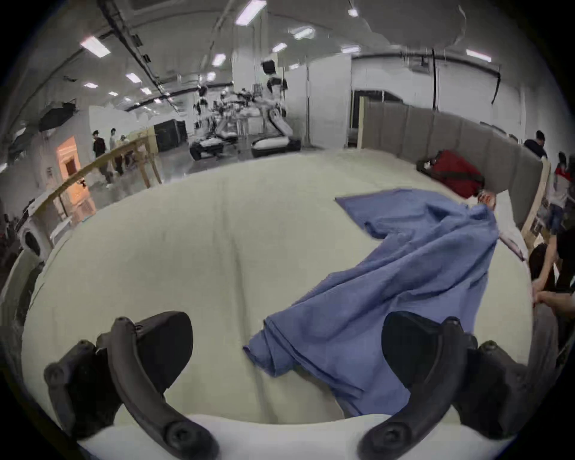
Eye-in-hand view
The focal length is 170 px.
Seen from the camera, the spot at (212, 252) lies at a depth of 256 mm.
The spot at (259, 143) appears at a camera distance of 2096 mm.
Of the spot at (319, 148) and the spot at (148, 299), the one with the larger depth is the spot at (319, 148).
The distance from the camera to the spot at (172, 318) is 66 mm.
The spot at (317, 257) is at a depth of 243 mm.
